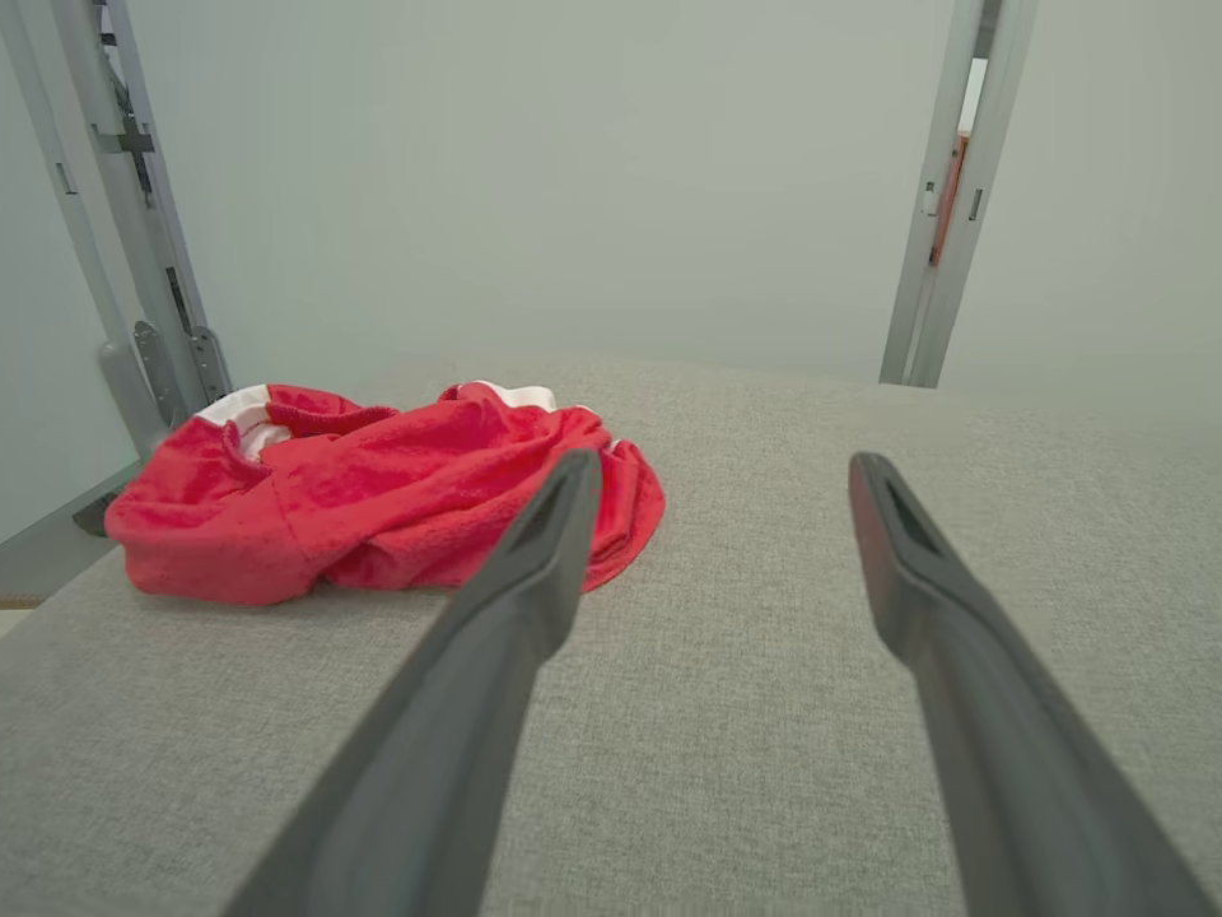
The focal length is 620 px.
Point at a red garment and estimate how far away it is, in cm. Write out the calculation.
Pixel: (306, 485)
Endpoints: (115, 501), (656, 478)
Span in the image = sqrt((656 - 115)**2 + (501 - 478)**2) = 541 px
Real span ~ 26.2 cm
Distance = focal length * real span / span in the image = 620 * 26.2 / 541 = 30.0 cm
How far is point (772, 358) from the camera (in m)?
0.860
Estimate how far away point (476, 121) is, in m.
0.755
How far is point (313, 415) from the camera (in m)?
0.342
